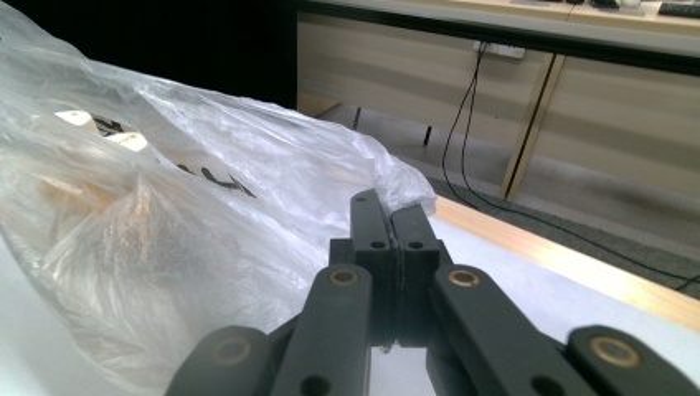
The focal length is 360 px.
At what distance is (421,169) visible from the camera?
1766mm

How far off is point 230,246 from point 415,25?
39.69 inches

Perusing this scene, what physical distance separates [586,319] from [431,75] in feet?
4.29

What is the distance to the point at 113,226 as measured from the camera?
18.6cm

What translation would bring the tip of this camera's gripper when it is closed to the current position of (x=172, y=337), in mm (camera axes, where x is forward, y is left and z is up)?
(74, 101, -67)

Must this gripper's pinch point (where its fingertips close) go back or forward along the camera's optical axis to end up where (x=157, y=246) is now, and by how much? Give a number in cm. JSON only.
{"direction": "forward", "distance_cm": 7.2}

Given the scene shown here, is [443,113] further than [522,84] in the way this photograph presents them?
Yes

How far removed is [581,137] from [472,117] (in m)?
0.39

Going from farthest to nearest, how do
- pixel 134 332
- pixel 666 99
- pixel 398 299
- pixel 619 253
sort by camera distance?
pixel 619 253
pixel 666 99
pixel 134 332
pixel 398 299

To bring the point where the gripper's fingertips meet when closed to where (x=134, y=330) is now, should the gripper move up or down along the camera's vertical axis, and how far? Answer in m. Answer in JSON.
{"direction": "down", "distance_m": 0.063}

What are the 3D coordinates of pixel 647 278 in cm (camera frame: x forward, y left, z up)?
(124.6, -104.5, -28.3)

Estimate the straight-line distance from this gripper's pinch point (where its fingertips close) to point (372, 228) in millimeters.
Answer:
22

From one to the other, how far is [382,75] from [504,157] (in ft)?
2.53

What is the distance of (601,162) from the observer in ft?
4.25

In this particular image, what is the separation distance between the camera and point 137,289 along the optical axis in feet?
0.61

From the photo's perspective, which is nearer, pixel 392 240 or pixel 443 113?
pixel 392 240

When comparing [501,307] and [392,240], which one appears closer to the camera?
[501,307]

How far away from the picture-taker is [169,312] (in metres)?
0.19

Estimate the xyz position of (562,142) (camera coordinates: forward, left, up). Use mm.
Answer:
(1331, -793, 204)

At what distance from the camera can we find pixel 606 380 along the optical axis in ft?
0.16

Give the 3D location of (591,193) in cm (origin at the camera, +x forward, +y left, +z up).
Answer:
(162.1, -110.3, 1.6)

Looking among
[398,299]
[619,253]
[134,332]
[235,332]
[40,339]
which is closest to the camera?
[235,332]

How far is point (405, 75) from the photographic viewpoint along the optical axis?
1522 millimetres

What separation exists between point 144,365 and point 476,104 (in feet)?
4.76

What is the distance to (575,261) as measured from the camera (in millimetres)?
387

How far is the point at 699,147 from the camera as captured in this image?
1131 millimetres

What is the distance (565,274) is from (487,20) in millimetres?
1108
